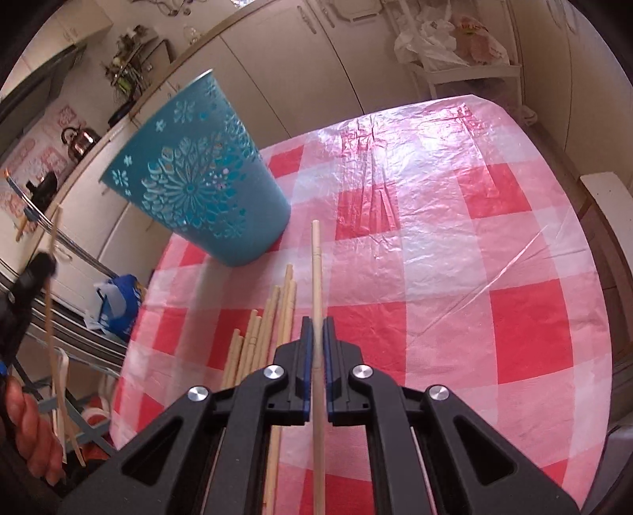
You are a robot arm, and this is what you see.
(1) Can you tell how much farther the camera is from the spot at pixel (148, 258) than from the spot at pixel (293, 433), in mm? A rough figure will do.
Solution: About 947 millimetres.
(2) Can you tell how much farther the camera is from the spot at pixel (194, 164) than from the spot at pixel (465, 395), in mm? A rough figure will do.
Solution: About 39 millimetres.
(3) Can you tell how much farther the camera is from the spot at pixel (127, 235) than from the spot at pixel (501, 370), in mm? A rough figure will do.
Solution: About 858 millimetres.
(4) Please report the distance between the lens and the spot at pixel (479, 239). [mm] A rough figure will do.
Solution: About 140 millimetres.
